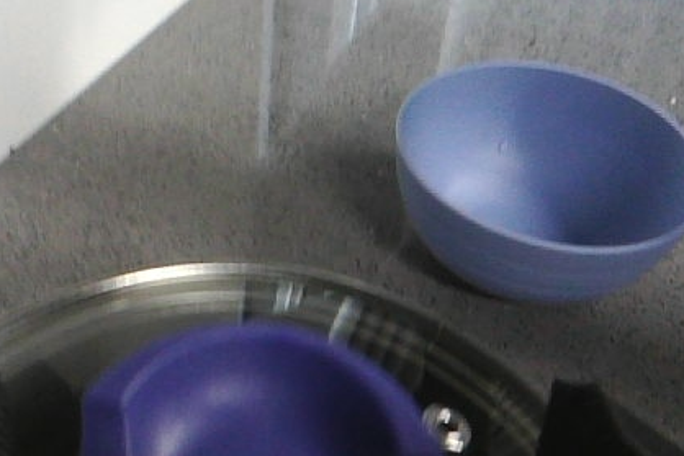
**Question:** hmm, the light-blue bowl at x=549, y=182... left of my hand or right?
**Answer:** Right.

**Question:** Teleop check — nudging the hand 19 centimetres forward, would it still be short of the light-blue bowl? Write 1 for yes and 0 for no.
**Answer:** 1

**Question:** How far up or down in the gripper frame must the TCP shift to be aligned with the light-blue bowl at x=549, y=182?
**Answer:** Down by 7.7 centimetres.

